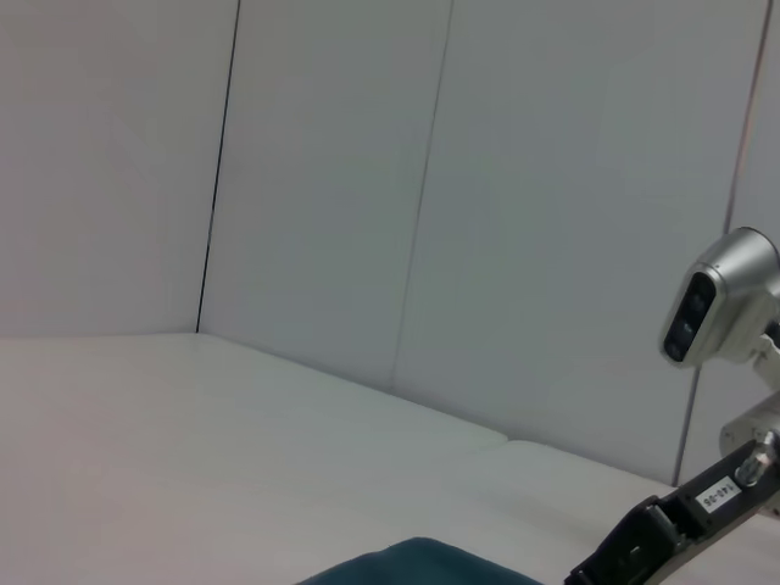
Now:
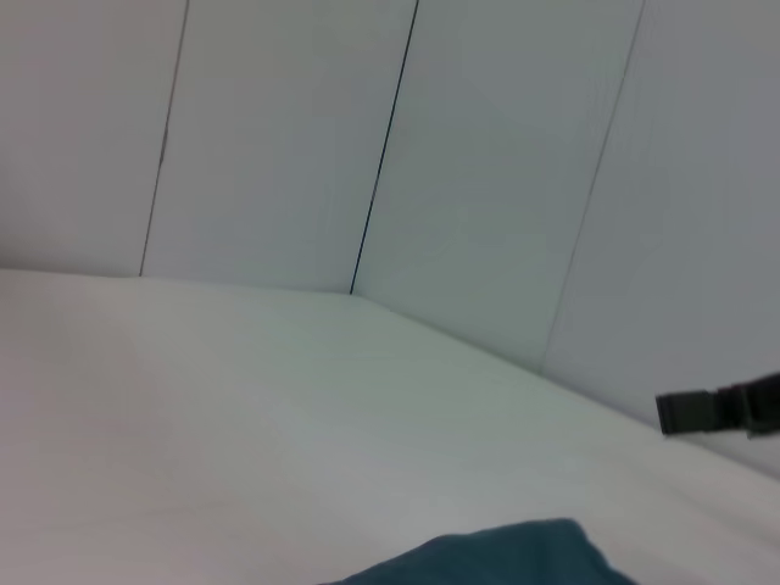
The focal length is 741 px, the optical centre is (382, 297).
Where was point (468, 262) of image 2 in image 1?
[313, 288]
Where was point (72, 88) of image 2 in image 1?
out of view
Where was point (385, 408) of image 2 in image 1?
[230, 450]
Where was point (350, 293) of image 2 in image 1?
[196, 331]
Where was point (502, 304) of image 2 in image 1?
[349, 326]
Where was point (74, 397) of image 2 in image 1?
out of view
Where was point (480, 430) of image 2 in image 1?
[329, 459]
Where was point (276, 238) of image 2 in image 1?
[108, 280]
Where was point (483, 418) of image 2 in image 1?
[332, 446]
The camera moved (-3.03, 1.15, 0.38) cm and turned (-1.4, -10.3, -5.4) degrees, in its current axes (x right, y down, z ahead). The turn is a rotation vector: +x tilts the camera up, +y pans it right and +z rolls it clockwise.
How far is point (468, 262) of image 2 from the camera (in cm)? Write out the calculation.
In image 1: (313, 288)
Lens distortion: small
With the camera's turn undone = (313, 288) rotated by (1.4, 10.3, 5.4) degrees = (448, 270)
Disparity in x = 448 - 468 = -20 px
Pixels from centre = 448 - 382 = 66 px
Depth = (focal length * move right - pixels from centre * move ahead) / disparity = (741 * (-3.03) - 66 * 0.38) / (-20) = (-2245.23 - 25.08) / (-20) = -2270.31 / (-20) = 113.5 cm
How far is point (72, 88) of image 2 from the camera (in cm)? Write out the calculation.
In image 1: out of view, so can't triangulate
Depth: about 88.3 cm
